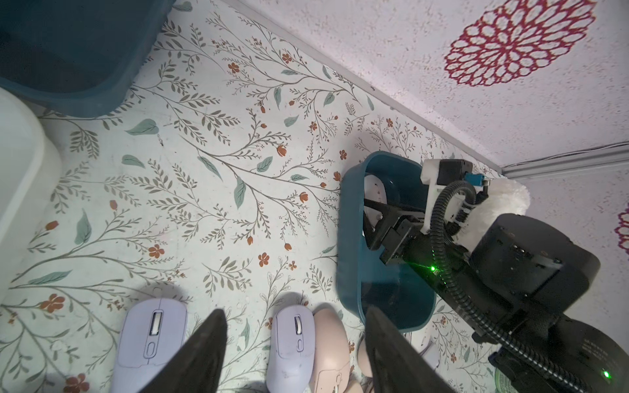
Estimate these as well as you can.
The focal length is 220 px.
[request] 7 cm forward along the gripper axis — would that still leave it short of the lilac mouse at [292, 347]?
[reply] Yes
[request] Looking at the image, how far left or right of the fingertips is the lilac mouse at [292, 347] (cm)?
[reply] 0.8 cm left
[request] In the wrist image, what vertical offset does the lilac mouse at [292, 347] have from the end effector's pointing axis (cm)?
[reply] 18.9 cm down
